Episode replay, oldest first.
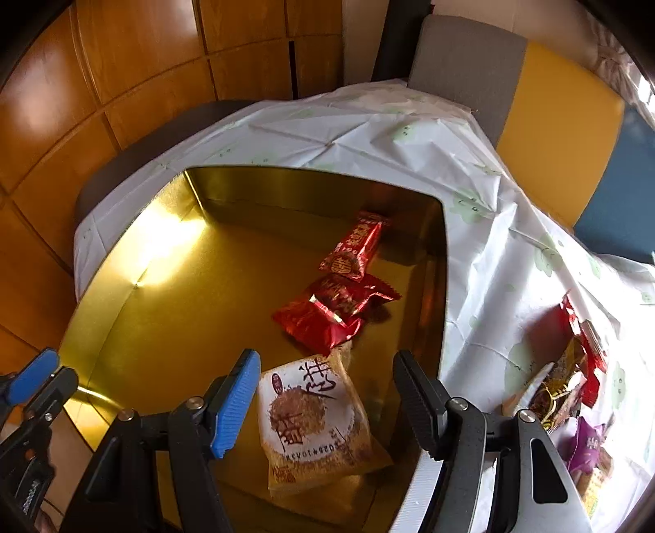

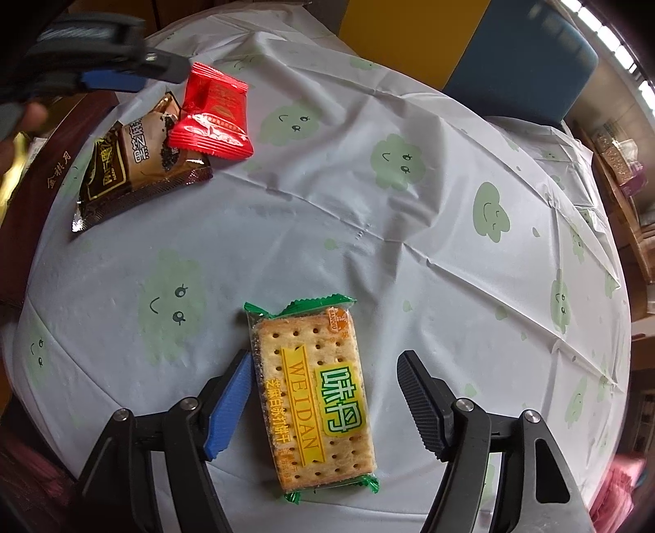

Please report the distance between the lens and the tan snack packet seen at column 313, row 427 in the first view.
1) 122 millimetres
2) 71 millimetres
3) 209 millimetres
1)
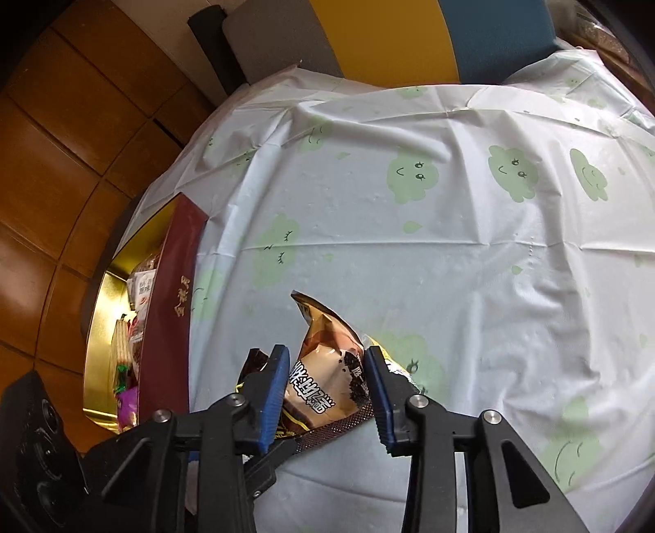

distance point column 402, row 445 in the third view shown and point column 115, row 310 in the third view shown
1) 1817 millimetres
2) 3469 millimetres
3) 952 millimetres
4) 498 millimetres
4)
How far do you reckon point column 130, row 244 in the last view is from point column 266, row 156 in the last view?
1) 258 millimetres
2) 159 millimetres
1)
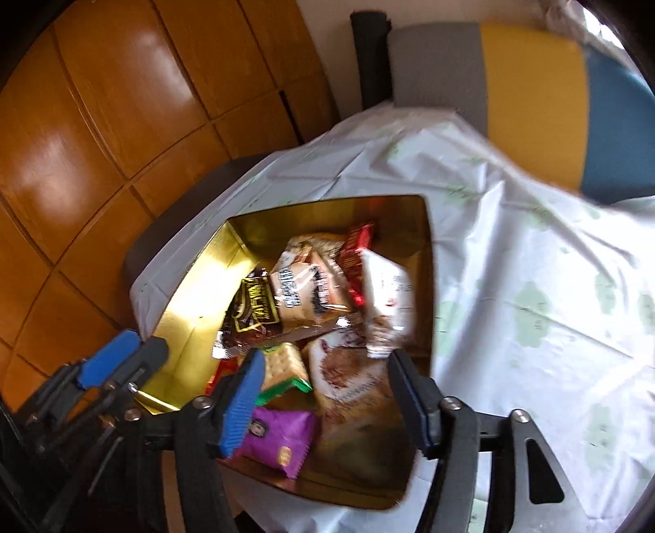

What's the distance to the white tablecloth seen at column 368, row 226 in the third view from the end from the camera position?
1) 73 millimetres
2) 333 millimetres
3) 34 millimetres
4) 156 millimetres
4)
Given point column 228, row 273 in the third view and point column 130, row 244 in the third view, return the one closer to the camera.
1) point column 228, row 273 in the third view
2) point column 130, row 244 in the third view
1)
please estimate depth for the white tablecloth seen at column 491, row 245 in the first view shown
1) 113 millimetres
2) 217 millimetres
2)
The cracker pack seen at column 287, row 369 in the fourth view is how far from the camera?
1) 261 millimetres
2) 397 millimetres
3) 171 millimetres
3)
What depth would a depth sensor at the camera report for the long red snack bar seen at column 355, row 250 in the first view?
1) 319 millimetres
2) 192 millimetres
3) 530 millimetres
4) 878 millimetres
2)
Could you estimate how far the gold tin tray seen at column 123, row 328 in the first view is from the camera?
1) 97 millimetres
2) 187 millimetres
2)
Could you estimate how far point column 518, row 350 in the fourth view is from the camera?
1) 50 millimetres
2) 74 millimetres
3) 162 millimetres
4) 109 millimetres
3)
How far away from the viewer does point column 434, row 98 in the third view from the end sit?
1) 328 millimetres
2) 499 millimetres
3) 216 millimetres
3)
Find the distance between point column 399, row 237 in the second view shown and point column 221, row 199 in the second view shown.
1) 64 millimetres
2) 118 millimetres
2)
